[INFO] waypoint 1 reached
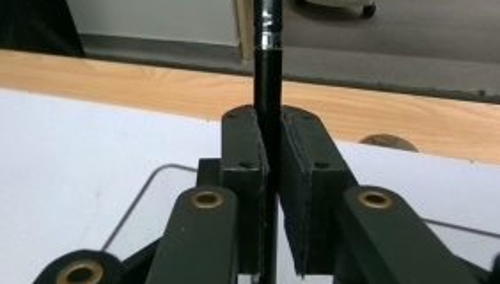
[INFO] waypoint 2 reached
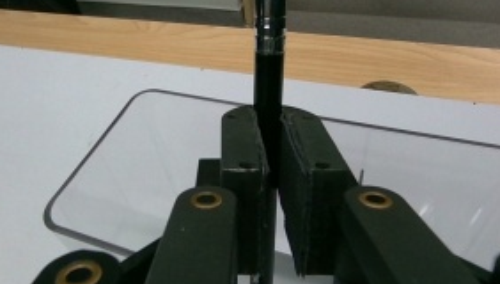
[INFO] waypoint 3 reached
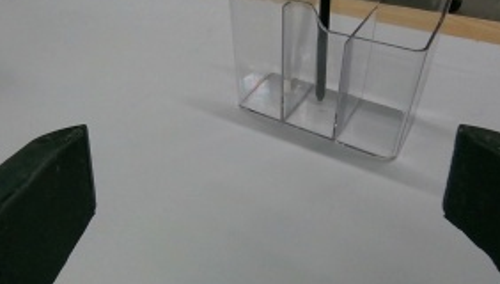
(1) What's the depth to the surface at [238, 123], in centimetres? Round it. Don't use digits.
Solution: Thirty centimetres.
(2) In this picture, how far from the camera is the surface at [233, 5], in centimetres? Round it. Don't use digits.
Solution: Twenty-five centimetres.
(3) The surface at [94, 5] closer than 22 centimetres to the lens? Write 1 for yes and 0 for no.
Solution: 0
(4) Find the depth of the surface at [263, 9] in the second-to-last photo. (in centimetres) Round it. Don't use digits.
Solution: Eight centimetres.
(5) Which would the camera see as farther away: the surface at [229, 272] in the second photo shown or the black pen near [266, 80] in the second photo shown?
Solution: The black pen near [266, 80] in the second photo shown.
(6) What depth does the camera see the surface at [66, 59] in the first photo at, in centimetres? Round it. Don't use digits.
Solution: Forty-seven centimetres.
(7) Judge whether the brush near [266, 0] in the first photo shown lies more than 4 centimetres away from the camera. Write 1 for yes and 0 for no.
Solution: 1
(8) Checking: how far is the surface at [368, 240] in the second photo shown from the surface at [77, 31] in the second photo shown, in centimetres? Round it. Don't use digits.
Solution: Forty-four centimetres.
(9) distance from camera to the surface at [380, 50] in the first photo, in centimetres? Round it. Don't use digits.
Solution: One hundred fifty centimetres.
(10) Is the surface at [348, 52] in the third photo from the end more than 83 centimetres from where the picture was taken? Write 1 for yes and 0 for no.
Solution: 1
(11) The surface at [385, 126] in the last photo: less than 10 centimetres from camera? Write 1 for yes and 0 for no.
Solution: 0
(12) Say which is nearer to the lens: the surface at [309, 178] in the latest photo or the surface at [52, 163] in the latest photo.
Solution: The surface at [52, 163] in the latest photo.
